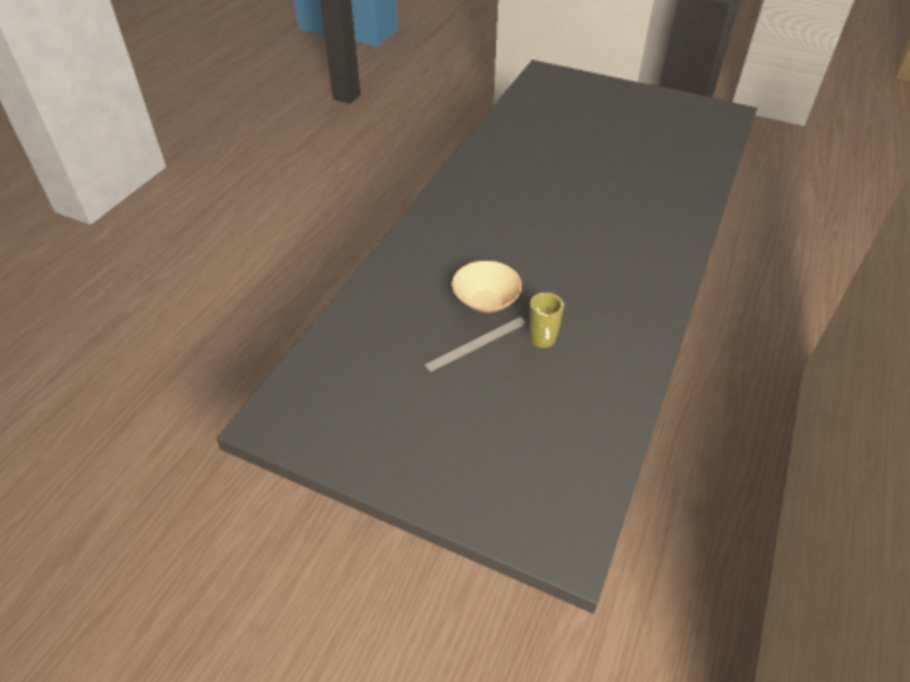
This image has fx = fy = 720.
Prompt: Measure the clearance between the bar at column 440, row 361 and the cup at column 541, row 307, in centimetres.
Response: 2

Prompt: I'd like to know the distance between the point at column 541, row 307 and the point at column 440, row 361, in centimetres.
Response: 16

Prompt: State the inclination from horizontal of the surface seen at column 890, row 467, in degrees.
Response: 90

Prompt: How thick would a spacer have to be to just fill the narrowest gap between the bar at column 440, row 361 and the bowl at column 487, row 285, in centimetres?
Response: 2

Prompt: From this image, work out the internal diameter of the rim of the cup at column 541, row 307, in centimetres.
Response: 4

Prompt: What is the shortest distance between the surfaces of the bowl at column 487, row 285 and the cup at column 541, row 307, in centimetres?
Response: 4

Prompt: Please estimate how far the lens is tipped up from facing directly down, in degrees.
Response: 42

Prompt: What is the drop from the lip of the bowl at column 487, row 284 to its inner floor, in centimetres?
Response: 4

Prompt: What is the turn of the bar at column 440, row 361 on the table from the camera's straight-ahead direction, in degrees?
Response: 56

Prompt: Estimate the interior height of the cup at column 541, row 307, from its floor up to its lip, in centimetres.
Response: 6

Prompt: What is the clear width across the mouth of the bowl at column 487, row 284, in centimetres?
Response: 10

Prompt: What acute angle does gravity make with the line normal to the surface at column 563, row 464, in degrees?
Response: 0

